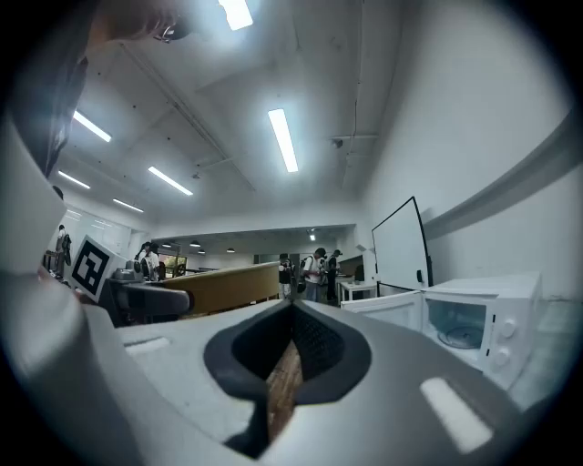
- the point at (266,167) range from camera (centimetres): 301.0
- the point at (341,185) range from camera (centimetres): 335.8
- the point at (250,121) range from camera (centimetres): 187.9
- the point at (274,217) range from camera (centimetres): 362.6
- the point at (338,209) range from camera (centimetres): 336.5
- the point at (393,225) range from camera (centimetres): 148.8
